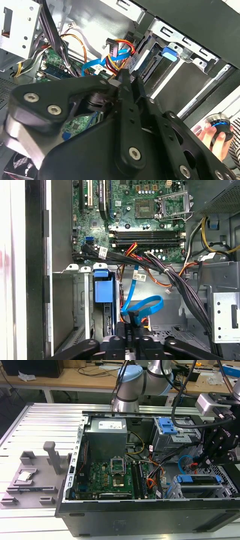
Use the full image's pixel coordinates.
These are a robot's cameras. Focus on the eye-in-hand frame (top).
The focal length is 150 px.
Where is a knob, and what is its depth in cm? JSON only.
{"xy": [220, 125], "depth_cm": 39.4}
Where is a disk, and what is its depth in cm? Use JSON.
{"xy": [169, 53], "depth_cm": 15.6}
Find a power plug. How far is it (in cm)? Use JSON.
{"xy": [113, 44], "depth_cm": 17.4}
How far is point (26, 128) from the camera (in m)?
0.064
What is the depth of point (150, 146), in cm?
8.1
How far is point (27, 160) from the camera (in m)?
0.340
